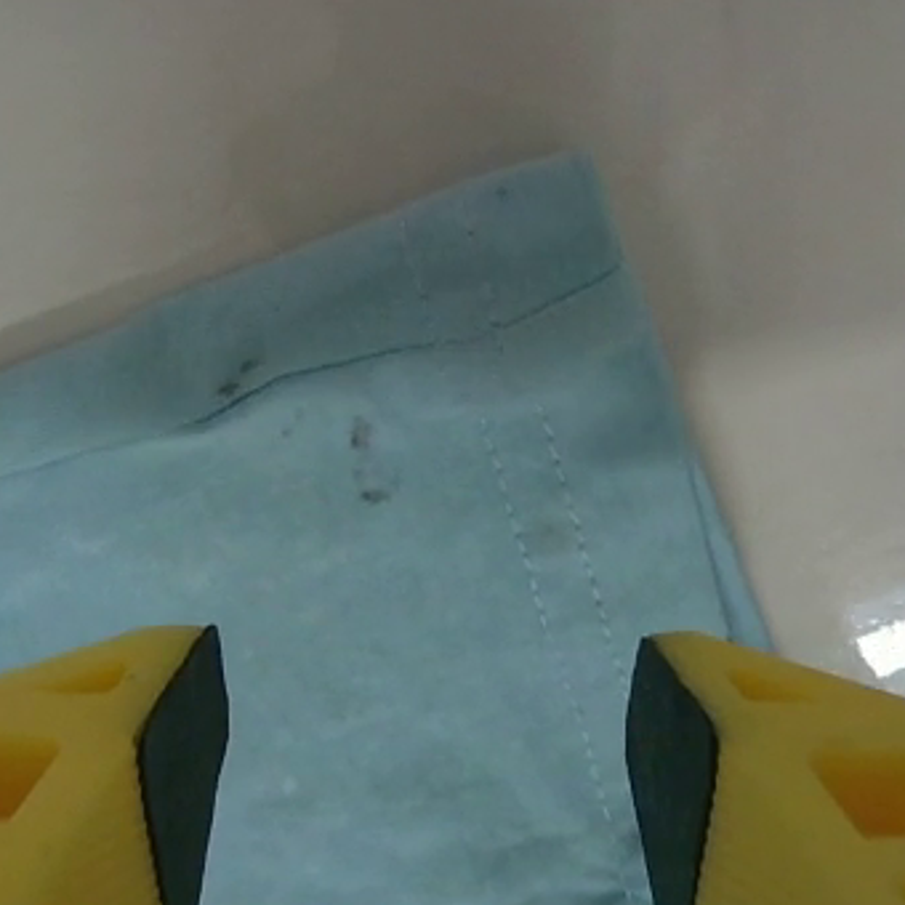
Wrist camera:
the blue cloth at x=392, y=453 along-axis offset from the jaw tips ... 3.2 centimetres
